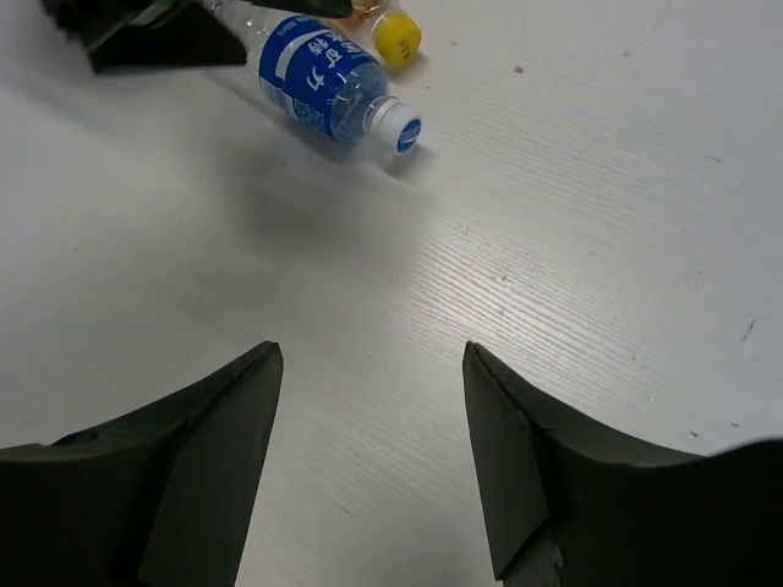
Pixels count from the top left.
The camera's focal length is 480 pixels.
Suppose the bottle near (313, 73) was the goal and the gripper had been traveling to the left as the camera sees it. Has it stopped short or overshot?
A) stopped short
B) overshot
A
When laying out callouts, which side of the bottle near (313, 73), left or right, is nearer the gripper?
A) left
B) right
B
